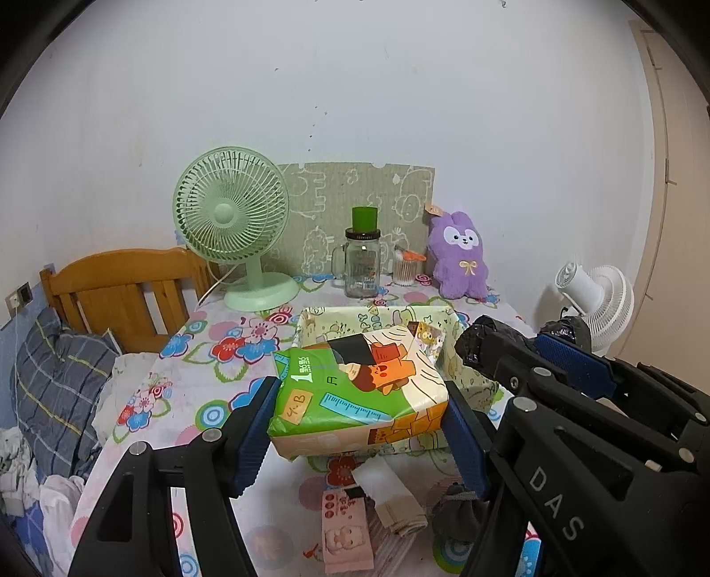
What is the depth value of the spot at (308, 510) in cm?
about 20.1 centimeters
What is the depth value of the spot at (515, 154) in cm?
about 55.8 centimeters
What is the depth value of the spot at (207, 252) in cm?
about 43.2 centimeters
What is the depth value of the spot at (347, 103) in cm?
about 49.2 centimeters
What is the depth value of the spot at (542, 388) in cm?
about 6.7 centimeters
